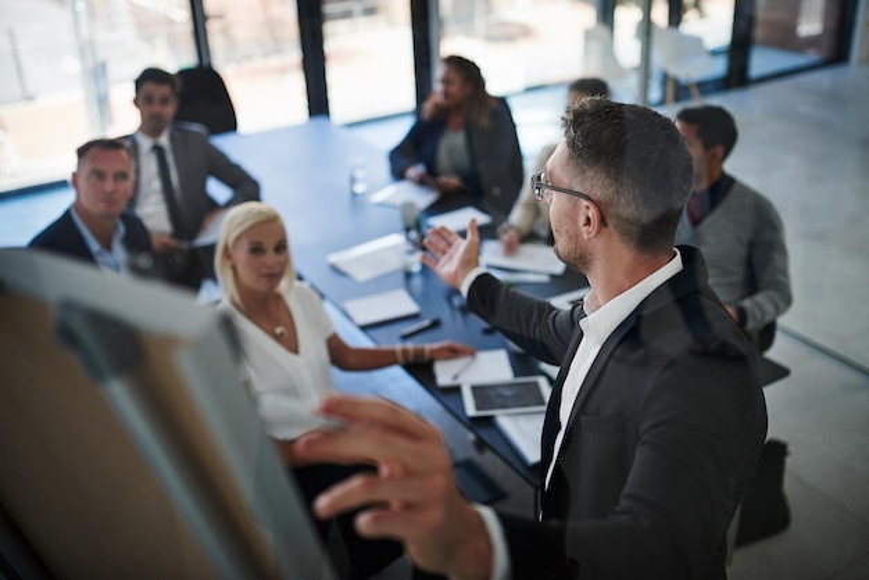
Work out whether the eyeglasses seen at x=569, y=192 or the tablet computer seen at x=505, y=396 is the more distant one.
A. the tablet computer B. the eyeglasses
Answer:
A.
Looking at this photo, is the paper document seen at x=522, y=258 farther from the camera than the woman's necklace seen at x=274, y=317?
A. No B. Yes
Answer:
B.
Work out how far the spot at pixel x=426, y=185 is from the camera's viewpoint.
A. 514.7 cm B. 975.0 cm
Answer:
A.
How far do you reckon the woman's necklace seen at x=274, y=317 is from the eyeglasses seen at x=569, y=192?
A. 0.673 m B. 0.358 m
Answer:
A.
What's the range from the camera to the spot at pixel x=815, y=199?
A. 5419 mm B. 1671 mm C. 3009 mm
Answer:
A.
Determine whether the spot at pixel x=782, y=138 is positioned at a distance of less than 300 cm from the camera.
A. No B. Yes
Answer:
A.
